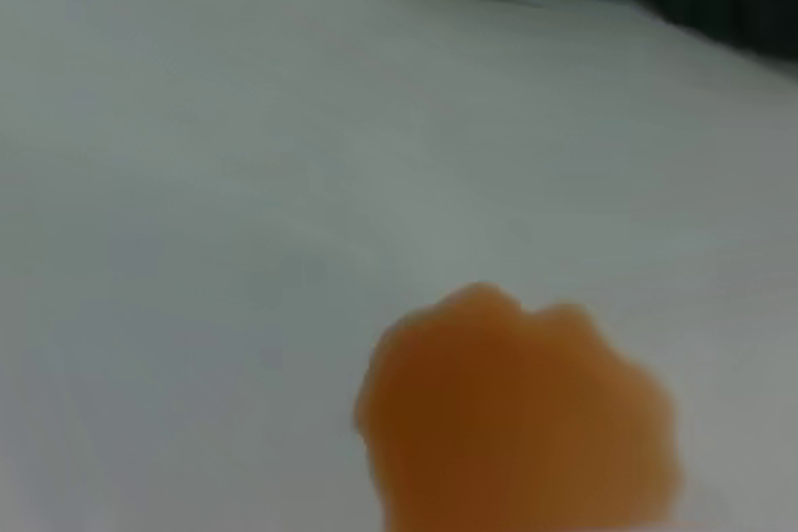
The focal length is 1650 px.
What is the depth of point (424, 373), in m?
0.291
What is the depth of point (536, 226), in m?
0.309
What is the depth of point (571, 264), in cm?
30.6
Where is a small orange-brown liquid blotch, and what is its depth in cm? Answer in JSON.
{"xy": [508, 427], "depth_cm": 28.8}
